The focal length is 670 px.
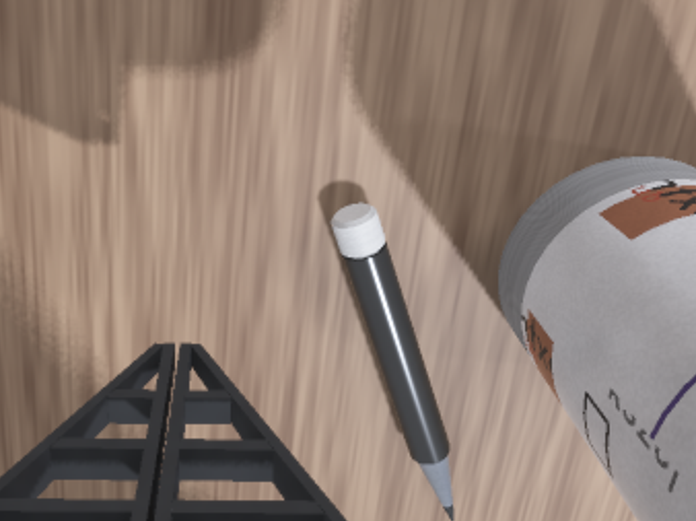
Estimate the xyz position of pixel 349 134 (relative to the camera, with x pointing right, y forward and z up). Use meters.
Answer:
(0.000, 0.149, 0.028)

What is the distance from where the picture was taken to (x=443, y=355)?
0.18 metres

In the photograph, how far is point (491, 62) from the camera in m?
0.15

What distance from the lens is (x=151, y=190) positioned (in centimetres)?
14.9

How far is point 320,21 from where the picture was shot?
0.14 metres

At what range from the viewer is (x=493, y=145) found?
0.15 metres

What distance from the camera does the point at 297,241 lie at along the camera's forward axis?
0.16 metres

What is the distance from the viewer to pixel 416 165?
155 millimetres

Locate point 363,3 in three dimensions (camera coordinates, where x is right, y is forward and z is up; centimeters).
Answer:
(0.4, 13.7, 5.4)

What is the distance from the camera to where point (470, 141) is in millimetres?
154
